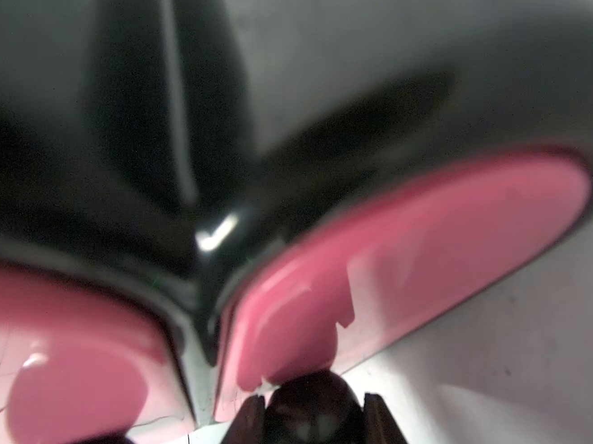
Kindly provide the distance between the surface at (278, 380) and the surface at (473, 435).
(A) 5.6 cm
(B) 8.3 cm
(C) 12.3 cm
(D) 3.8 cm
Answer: A
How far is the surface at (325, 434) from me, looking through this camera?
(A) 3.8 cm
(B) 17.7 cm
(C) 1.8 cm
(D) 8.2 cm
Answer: D
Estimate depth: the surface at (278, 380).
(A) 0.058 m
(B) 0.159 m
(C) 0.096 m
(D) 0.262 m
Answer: C
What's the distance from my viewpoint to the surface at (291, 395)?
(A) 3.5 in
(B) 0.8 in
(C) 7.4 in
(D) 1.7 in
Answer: A
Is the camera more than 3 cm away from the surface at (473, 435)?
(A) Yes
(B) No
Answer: A
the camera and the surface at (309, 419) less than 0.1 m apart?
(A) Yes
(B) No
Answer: A
